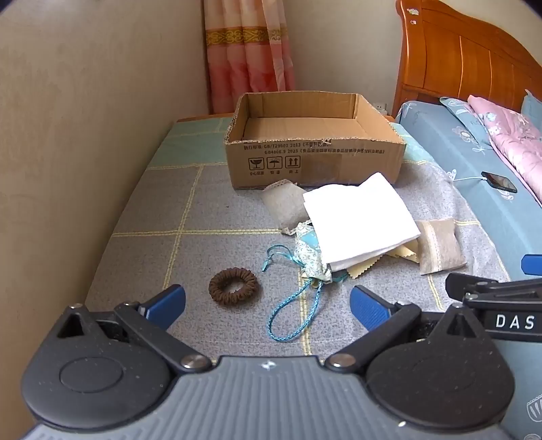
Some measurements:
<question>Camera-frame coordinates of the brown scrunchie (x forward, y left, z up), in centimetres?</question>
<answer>(24.6, 4.1, -5.0)</answer>
